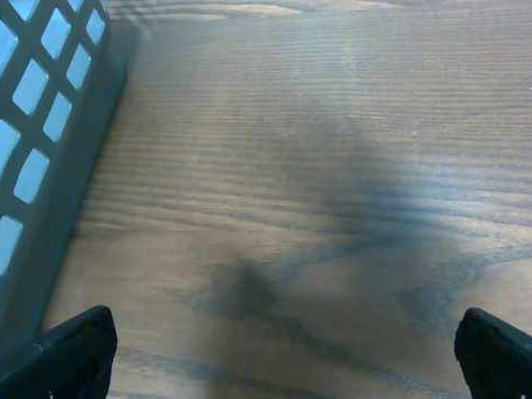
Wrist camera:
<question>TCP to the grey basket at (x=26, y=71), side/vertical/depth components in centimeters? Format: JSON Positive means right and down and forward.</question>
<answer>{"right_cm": -11.7, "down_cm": -5.3, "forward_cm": 10.1}</answer>
